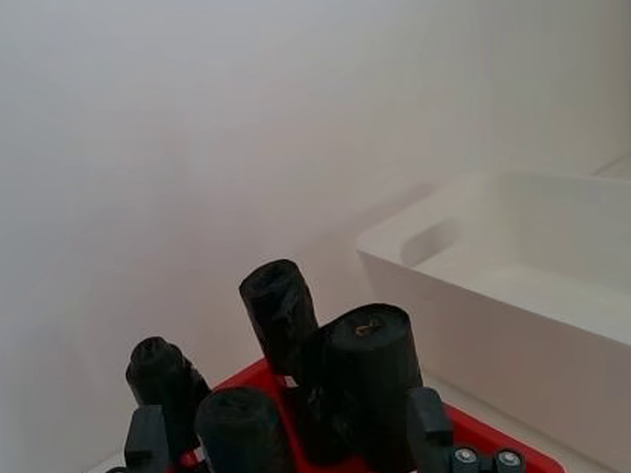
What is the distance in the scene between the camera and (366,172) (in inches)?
24.56

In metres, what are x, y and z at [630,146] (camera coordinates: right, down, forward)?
(0.438, -0.127, 0.869)

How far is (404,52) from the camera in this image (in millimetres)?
621

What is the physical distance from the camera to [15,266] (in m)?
0.450

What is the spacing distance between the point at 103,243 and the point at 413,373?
28.9 cm

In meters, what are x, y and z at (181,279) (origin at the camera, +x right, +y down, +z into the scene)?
(-0.121, 0.039, 0.532)

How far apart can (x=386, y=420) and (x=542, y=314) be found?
12.4cm

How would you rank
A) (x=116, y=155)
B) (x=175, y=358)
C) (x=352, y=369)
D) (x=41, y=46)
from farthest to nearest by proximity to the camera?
1. (x=116, y=155)
2. (x=41, y=46)
3. (x=175, y=358)
4. (x=352, y=369)

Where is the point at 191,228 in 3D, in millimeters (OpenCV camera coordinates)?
(-111, -7, 529)

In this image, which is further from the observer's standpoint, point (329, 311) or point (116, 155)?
point (329, 311)

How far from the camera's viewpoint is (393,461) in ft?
1.079

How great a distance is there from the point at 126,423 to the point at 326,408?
26.7 cm

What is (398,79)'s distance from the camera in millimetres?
625

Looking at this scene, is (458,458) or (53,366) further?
(53,366)

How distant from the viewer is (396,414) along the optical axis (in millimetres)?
318

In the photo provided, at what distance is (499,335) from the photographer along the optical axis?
1.371 feet

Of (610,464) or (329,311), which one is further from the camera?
(329,311)

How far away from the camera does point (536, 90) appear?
2.426 ft

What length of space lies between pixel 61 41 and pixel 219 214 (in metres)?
0.196

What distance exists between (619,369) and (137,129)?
38.1 centimetres

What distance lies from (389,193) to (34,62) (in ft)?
1.216

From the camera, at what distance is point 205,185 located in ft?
1.732

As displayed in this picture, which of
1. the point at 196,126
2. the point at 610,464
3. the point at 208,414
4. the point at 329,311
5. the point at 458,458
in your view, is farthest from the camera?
the point at 329,311
